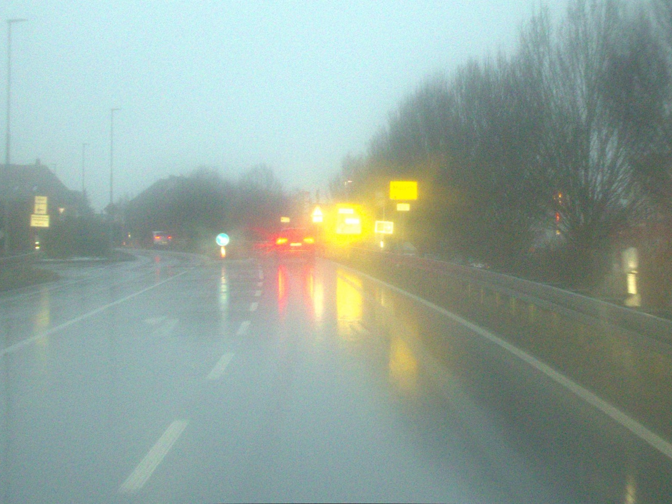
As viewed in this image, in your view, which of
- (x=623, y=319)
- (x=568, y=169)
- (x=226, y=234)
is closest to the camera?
(x=623, y=319)

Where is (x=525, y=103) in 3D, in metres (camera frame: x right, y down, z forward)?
(4.40, -3.44, 33.46)

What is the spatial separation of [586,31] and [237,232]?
3790cm

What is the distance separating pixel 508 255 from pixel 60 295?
32.9m

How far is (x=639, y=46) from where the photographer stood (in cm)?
2241

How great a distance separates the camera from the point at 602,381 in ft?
45.2

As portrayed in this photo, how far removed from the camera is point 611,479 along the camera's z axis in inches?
534

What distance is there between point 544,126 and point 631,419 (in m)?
21.8

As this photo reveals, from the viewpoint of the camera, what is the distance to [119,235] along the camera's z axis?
77391mm

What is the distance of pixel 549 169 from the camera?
3235 centimetres

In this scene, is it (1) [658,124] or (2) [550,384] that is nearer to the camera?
(2) [550,384]

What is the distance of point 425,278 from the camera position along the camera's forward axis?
159 ft

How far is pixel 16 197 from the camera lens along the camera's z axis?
7067 cm

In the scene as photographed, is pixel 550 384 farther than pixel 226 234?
No

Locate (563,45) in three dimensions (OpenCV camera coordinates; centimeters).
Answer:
(524, -470, 3311)

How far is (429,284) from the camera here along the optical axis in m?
48.5

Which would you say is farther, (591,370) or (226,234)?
(226,234)

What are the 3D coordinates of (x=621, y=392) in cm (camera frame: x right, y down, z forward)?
(263, 128, 1328)

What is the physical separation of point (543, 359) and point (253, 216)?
53.7m

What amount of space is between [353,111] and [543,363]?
3313cm

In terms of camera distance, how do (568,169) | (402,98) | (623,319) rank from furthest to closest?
(402,98) → (568,169) → (623,319)

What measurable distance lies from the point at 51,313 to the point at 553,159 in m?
43.2

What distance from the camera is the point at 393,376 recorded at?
4846 cm
